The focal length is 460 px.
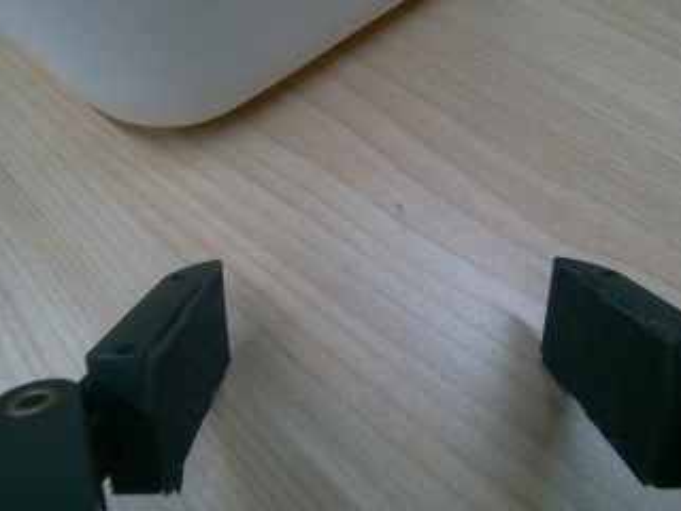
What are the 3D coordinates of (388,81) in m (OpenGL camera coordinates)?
(0.017, 0.060, -0.161)

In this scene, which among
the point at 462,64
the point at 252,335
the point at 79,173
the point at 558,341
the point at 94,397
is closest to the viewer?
the point at 94,397

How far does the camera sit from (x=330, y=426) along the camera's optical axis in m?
0.105

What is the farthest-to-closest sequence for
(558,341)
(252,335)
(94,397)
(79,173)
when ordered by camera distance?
(79,173)
(252,335)
(558,341)
(94,397)

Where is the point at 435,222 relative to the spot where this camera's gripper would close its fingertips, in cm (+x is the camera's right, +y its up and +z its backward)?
(1.7, 1.6, -2.0)

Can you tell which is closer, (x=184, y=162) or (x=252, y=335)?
(x=252, y=335)

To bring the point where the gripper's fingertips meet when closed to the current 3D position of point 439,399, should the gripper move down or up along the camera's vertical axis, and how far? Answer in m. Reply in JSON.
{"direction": "down", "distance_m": 0.027}

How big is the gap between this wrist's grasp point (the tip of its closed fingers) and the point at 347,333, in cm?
1.6

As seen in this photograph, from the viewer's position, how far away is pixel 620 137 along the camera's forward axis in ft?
0.483

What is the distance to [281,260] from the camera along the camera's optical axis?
0.414 ft

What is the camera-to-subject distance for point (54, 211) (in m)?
0.135

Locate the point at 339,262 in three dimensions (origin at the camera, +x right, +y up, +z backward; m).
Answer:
(0.000, -0.002, -0.126)

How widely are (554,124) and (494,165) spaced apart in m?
0.028

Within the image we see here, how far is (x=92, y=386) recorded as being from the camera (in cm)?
6.2

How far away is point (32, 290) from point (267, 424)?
7.3 cm

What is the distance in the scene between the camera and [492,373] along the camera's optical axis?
11.0 centimetres

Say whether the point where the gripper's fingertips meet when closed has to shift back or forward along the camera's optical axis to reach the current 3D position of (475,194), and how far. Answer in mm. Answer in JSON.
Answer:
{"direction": "forward", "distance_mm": 24}

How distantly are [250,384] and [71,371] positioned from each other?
0.143 ft

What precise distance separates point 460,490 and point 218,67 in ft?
0.404

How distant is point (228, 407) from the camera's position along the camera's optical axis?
10.7cm

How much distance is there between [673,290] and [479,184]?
0.191 feet

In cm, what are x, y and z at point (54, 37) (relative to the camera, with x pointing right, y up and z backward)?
(-7.3, 5.6, -11.8)

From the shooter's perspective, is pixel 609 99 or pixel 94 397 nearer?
pixel 94 397

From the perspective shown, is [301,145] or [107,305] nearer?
[107,305]

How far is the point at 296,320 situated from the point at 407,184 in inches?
2.09

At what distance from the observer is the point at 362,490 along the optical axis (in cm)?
9.8

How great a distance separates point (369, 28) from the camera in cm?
17.5
